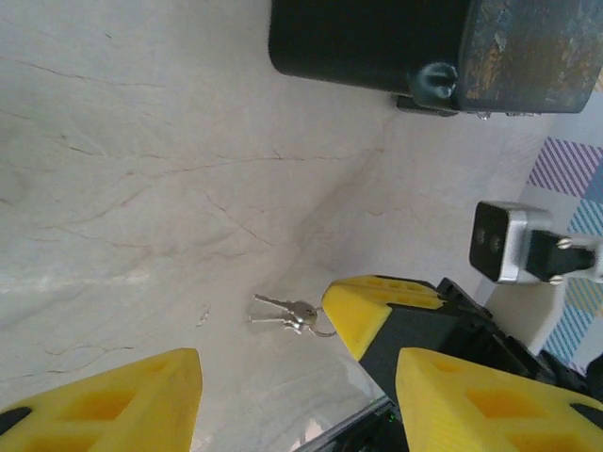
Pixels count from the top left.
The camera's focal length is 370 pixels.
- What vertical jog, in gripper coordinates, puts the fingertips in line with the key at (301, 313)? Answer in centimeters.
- The up/down offset of the key at (301, 313) from the tool axis, in the gripper's own frame, is 9.2 cm down.
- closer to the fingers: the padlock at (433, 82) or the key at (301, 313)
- The answer is the padlock.
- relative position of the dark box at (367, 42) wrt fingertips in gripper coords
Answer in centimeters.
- To get to the dark box at (367, 42): 2.4 cm right, 7.4 cm up and 7.1 cm forward.
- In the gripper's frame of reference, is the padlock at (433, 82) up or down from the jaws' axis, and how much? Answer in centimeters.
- The gripper's vertical error to the padlock at (433, 82), expressed in its own frame, is 6.3 cm up.
